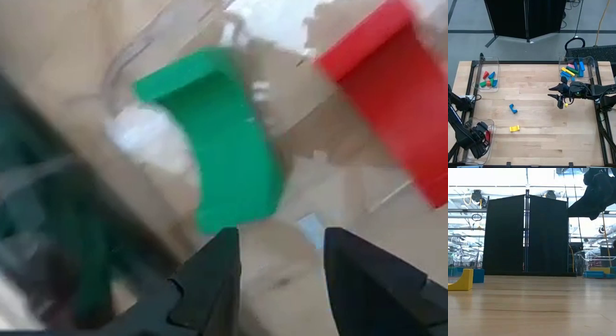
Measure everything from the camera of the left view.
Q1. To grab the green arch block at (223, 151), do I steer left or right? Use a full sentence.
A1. To center on the green arch block at (223, 151), the arm must translate left.

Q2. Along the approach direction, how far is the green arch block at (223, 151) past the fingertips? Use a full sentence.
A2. In the pointing direction, the distance still to close between the jaws and the green arch block at (223, 151) is 49 millimeters.

